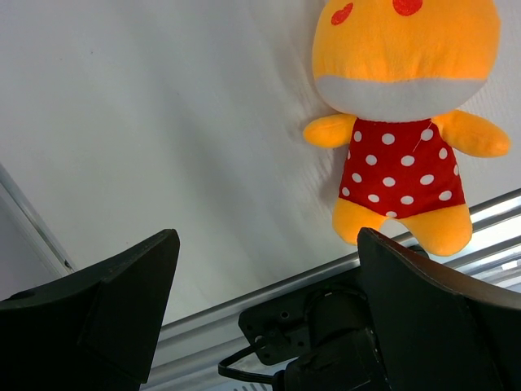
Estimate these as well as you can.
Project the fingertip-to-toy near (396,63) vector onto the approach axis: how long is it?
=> 88 millimeters.
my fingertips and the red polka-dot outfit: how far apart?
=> 120 millimeters.
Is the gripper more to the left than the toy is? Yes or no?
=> Yes.
